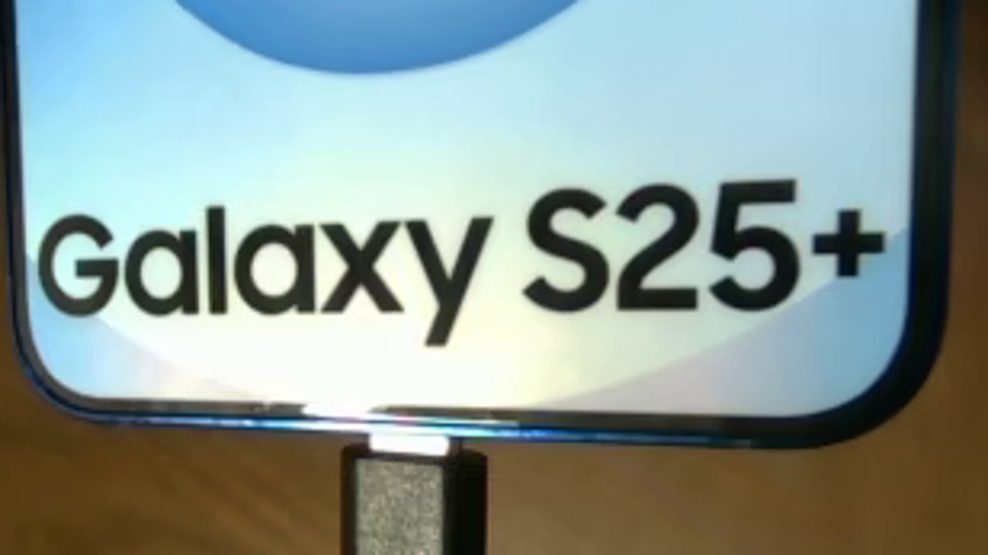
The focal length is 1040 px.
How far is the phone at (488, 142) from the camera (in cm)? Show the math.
Physical size ≈ 7.4 cm
Endpoints: (8, 142), (951, 142)
Size in the image = 951 − 8 = 943 px
Distance = focal length × physical size ÷ size in the image = 1040 × 7.4 ÷ 943 = 8.2 cm
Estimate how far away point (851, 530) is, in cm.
26.1
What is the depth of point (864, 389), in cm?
7.2
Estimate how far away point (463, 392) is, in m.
0.080
